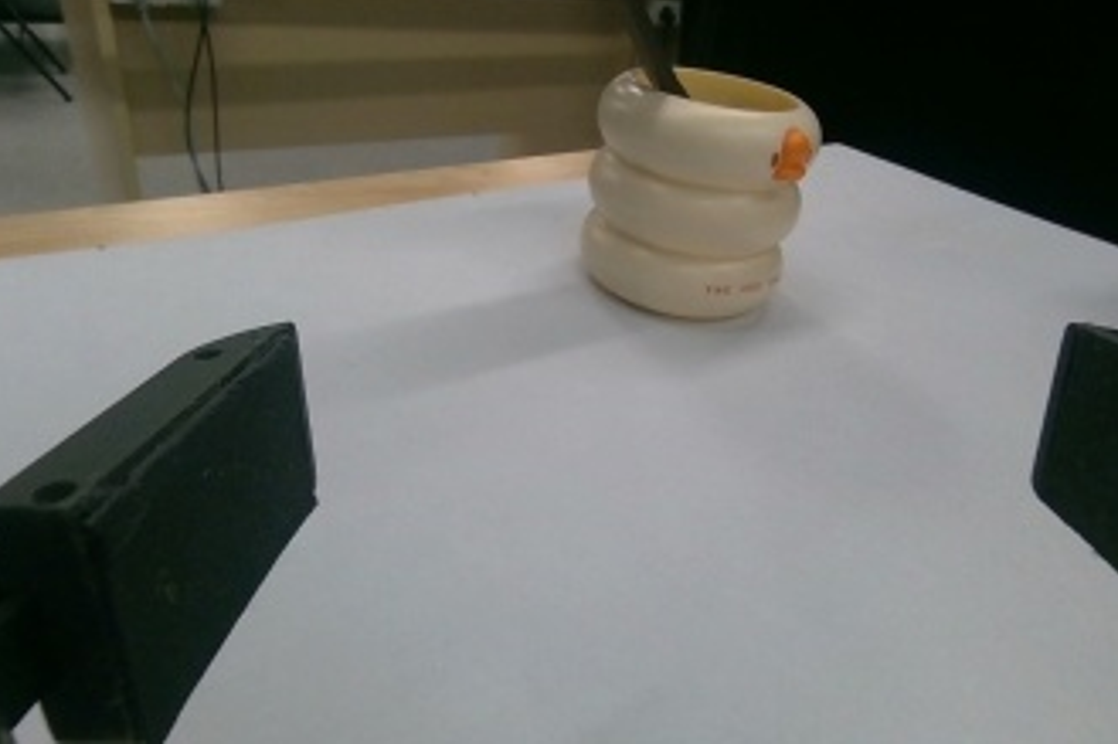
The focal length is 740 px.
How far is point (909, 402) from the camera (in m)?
0.32
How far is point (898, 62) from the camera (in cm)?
130.5
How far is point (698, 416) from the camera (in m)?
0.29
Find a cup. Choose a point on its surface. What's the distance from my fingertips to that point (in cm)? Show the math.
Where the fingertips would meet: at (660, 349), depth ≈ 11.2 cm
Cup: at (701, 157), depth ≈ 30.8 cm
Forward = object depth − fingertip depth = 30.8 − 11.2 = 19.6 cm
Right of the fingertips ≈ 3.5 cm
Down from the fingertips ≈ -7.7 cm
Straight-line distance = √(forward² + right² + down²) = √(19.6² + 3.5² + (-7.7)²) = 21.3 cm
